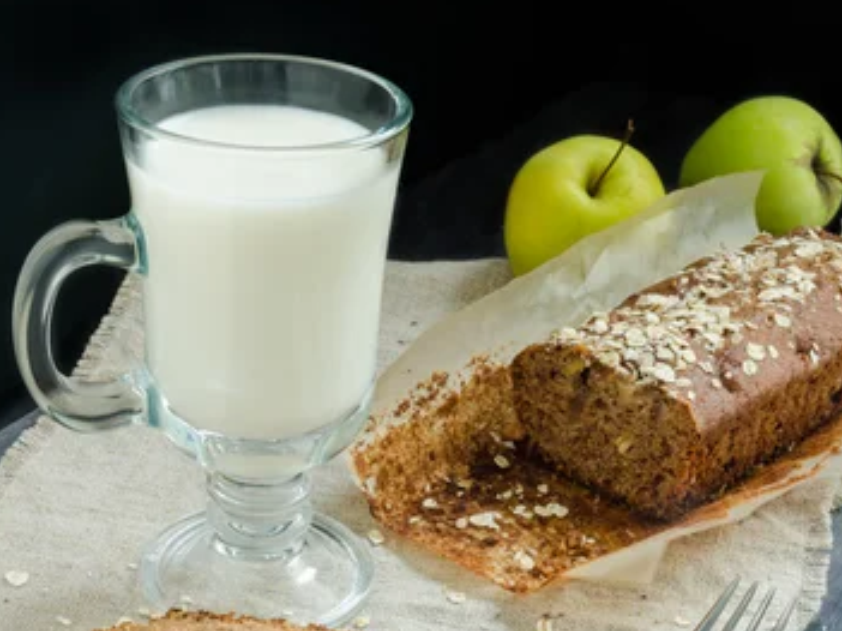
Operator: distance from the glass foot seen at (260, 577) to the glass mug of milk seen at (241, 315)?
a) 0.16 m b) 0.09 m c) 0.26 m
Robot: b
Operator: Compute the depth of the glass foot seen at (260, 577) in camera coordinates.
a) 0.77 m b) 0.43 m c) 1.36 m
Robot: a
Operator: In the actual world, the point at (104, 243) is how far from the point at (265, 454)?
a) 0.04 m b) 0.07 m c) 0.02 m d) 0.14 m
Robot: b
